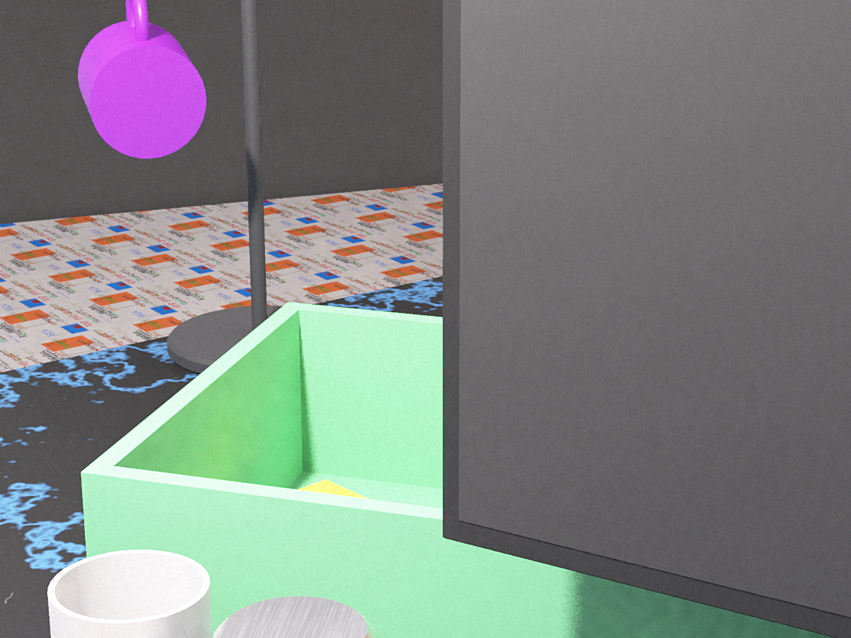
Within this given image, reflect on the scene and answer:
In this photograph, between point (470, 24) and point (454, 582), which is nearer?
point (470, 24)

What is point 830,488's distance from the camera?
765 millimetres

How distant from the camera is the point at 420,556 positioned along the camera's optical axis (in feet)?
3.105

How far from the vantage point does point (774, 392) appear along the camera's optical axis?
766 mm

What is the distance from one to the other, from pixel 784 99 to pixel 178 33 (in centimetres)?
347.3

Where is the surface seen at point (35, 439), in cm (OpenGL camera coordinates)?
(-28.0, -8.6, -135.0)

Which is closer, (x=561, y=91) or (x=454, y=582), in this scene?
(x=561, y=91)

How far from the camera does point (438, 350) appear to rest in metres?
1.227

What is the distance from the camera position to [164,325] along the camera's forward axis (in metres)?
3.442

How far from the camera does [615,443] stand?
2.663 feet

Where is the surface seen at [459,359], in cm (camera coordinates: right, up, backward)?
(1.5, -1.8, -84.2)

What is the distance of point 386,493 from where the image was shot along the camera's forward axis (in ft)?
4.104

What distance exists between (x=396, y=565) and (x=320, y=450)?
33.2 cm

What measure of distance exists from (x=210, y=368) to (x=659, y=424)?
414 millimetres

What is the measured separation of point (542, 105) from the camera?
784 millimetres

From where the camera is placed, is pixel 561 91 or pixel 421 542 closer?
pixel 561 91

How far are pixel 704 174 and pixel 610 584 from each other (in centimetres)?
25.1

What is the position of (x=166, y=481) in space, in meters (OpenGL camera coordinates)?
(-0.135, -0.085, -0.981)

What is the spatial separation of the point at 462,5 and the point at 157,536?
0.355 metres

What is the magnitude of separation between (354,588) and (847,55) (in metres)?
0.400

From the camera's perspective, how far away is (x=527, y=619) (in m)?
0.939
